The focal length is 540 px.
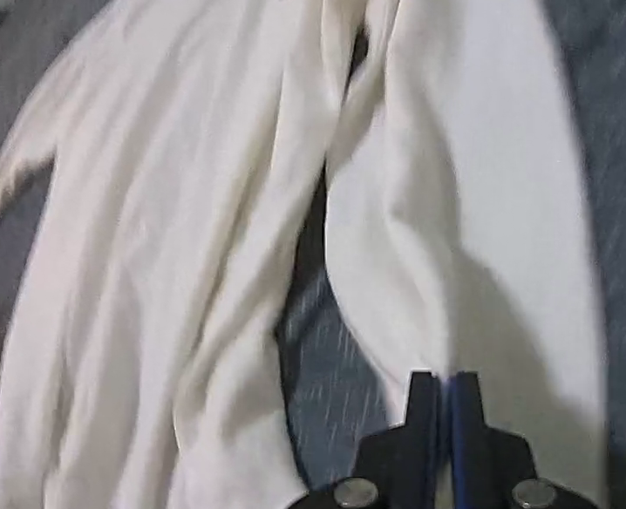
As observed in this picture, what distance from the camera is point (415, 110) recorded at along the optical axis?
0.215 meters

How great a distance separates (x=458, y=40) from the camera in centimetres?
22.5

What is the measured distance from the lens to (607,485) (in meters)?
0.130

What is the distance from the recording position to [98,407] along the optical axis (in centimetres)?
28.8

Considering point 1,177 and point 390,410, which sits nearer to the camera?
point 390,410

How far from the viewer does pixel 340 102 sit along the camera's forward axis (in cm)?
25.4

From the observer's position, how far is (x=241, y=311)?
244mm

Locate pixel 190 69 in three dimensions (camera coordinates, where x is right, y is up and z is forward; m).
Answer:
(-0.092, 0.129, 0.362)

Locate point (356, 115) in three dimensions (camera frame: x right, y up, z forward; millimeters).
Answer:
(19, 65, 244)

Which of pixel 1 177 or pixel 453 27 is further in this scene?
pixel 1 177

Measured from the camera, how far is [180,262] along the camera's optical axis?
28.6 centimetres

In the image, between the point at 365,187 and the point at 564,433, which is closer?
the point at 564,433

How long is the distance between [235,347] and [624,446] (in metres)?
0.164

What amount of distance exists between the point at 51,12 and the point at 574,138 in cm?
91.7

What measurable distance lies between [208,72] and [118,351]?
18.6cm

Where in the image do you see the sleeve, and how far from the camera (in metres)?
[468, 212], 0.191 metres

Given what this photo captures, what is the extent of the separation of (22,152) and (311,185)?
40.6 centimetres

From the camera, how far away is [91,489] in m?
0.272
